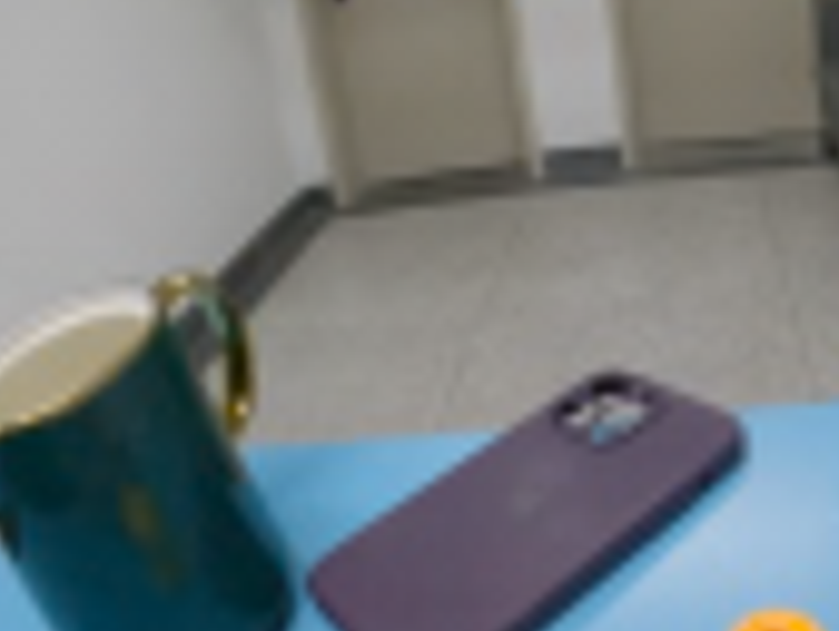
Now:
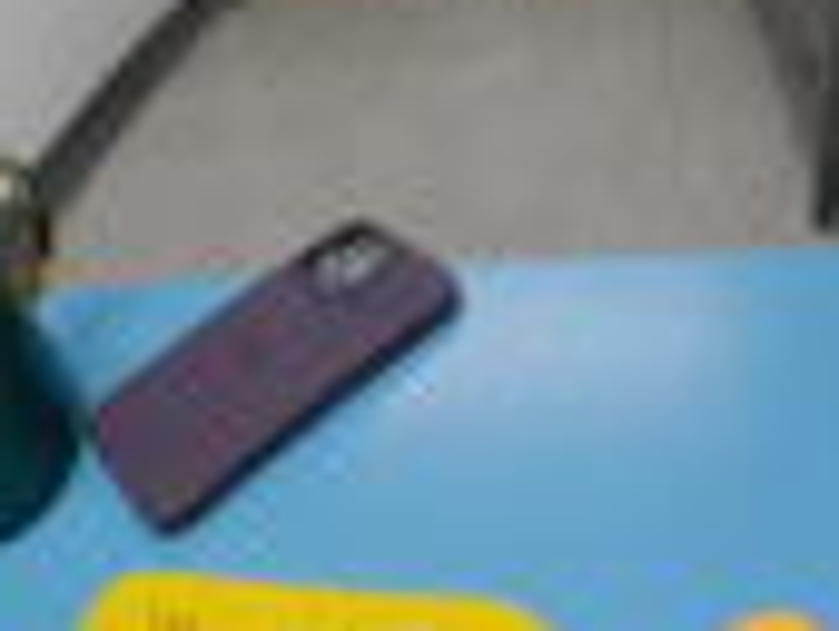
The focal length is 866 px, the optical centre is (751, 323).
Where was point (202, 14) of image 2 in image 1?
[302, 229]
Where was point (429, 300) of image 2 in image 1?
[715, 446]
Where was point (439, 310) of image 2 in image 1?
[726, 456]
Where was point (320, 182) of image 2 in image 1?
[444, 393]
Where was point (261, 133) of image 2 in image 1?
[377, 344]
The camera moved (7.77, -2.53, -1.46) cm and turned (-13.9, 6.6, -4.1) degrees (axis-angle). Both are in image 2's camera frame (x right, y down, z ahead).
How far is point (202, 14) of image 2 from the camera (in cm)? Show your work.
In image 1: (302, 229)
Lens distortion: too large to triangulate
Depth by eye ~ 265.7 cm
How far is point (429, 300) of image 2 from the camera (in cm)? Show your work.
In image 1: (715, 446)
Lens distortion: too large to triangulate
Depth by eye ~ 32.7 cm
